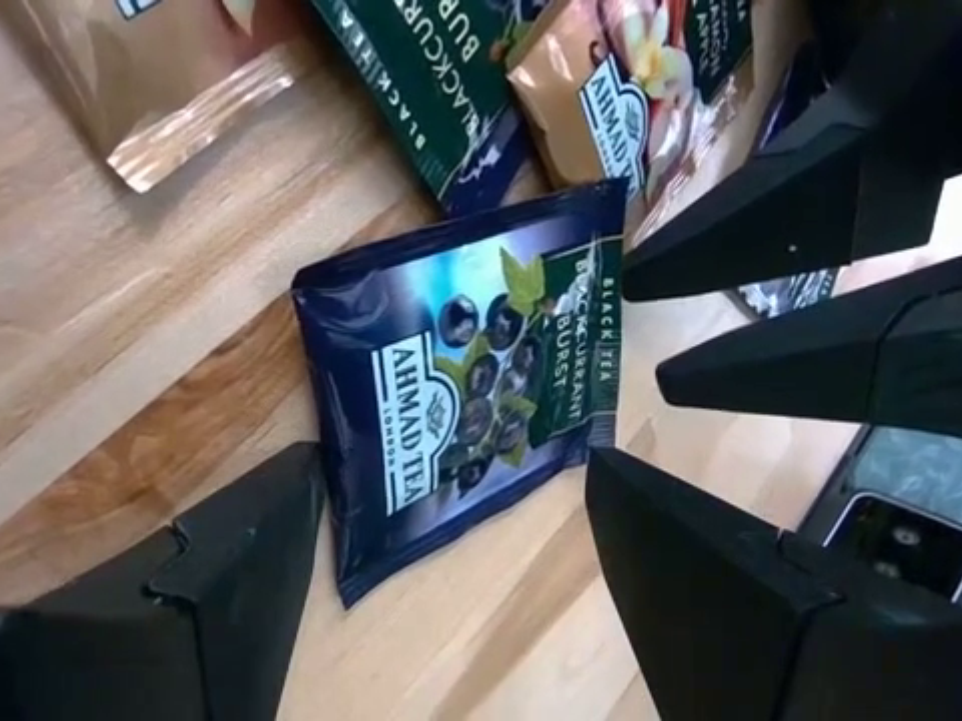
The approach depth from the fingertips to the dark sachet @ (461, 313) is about 0.3 inches.
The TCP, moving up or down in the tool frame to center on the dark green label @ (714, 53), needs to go 2.8 inches up.
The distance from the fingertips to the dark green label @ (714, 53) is 4.1 inches.
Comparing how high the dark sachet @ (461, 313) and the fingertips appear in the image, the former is higher.
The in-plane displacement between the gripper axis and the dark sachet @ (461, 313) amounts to 0.0 inches to the left and 1.1 inches up.
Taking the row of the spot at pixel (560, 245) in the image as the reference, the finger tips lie below it.
